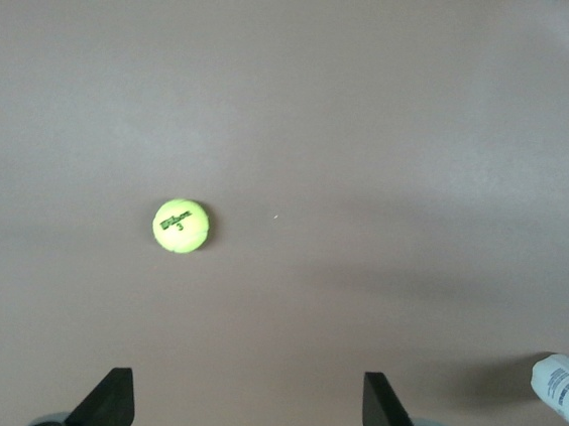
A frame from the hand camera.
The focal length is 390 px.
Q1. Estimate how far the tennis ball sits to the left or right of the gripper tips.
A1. Left: 104 millimeters.

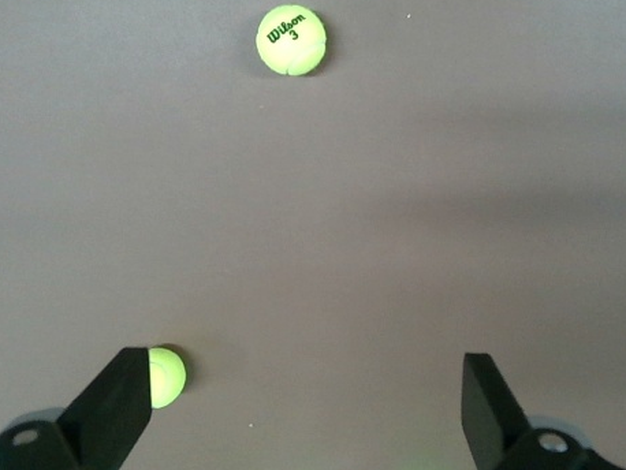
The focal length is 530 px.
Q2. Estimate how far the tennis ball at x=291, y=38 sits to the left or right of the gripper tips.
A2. Left: 36 millimeters.

